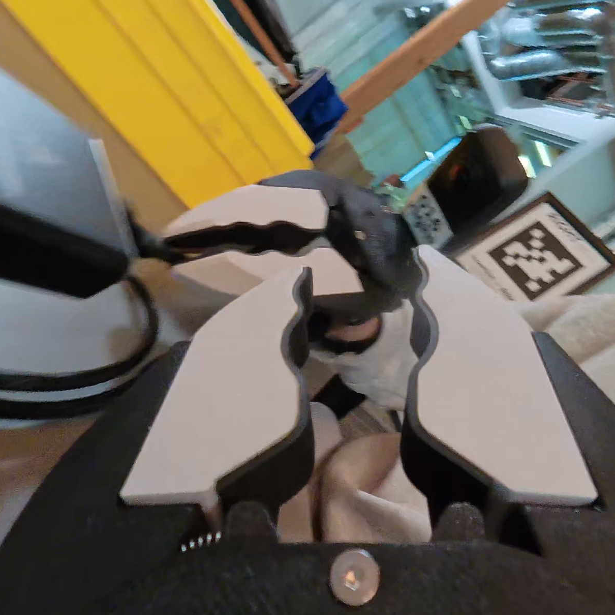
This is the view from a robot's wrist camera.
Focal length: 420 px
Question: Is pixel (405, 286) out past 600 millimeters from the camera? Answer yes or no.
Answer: no

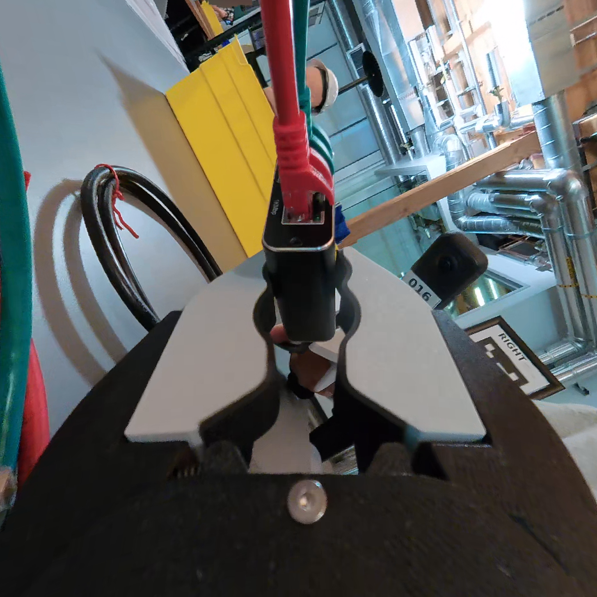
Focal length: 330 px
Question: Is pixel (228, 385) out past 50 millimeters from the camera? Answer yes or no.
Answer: yes

